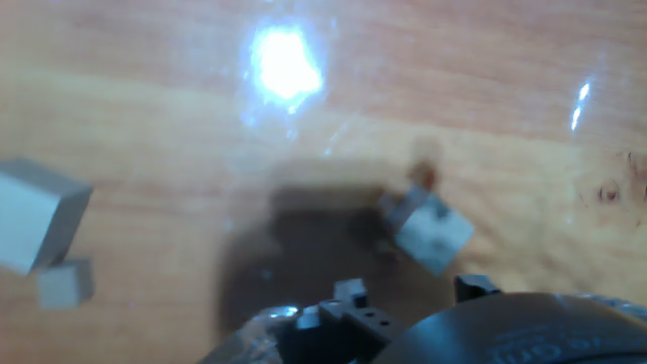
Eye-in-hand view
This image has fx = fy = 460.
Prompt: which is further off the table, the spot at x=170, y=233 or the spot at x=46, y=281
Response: The one that's higher is the spot at x=46, y=281.

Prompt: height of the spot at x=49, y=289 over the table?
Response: Relative to the table, the height of the spot at x=49, y=289 is 3.3 centimetres.

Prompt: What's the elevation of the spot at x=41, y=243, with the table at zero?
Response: Relative to the table, the height of the spot at x=41, y=243 is 5.9 centimetres.

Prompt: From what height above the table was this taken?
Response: The camera is 40.1 centimetres above the table.

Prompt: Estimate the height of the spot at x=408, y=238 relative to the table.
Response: Relative to the table, the height of the spot at x=408, y=238 is 4.9 centimetres.

